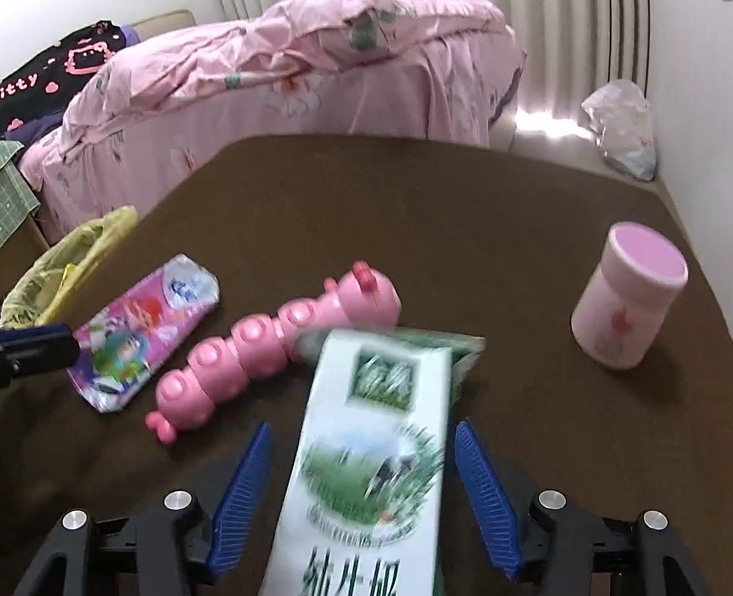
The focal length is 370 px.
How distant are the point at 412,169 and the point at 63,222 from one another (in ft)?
5.29

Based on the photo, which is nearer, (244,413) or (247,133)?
(244,413)

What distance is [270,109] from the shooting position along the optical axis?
1.704 feet

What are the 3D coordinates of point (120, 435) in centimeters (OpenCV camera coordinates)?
(-13.5, 7.2, 16.3)

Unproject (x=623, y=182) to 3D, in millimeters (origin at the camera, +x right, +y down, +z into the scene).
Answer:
(298, -142, 349)

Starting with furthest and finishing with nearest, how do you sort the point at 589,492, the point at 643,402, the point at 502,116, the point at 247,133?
the point at 502,116 > the point at 247,133 > the point at 643,402 > the point at 589,492

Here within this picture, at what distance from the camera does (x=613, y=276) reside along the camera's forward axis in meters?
0.16

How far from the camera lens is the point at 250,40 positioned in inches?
18.29

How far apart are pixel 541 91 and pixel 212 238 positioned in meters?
2.13

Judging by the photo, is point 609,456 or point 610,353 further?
point 610,353

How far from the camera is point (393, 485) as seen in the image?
0.385 feet

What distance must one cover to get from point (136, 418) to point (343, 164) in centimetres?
30.1

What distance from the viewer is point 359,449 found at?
0.13m

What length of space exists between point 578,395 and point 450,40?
616mm

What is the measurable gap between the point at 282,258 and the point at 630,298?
21.9 cm

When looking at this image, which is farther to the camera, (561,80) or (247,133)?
(561,80)

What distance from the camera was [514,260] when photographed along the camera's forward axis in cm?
24.8

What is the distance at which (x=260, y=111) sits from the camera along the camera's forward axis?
1.740 feet

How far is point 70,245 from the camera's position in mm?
397

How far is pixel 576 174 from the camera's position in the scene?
0.35 m

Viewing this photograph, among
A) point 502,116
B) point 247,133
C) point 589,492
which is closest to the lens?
point 589,492

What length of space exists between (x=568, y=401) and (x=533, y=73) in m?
2.17

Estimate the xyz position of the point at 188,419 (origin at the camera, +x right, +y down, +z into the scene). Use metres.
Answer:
(-0.085, 0.056, 0.157)
